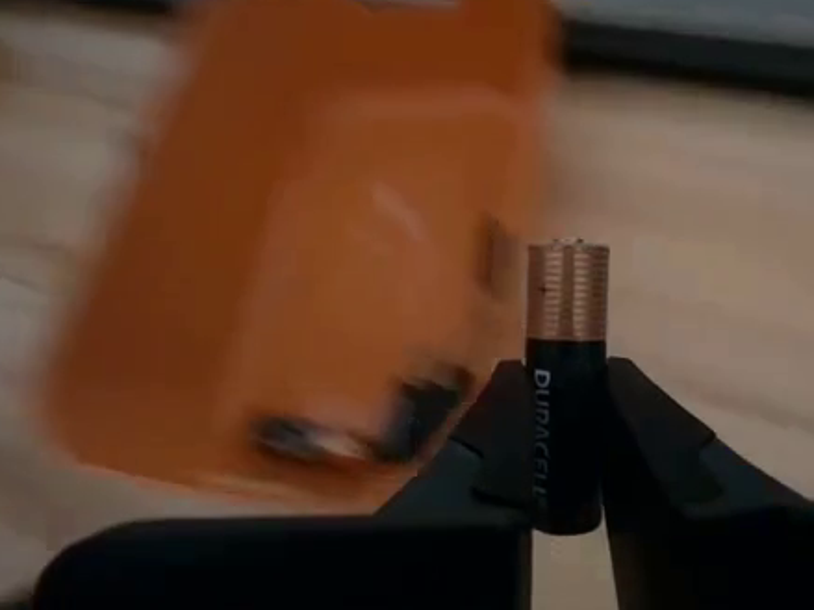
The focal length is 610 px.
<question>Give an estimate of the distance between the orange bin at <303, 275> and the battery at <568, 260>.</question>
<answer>Close to 20.1 cm.</answer>
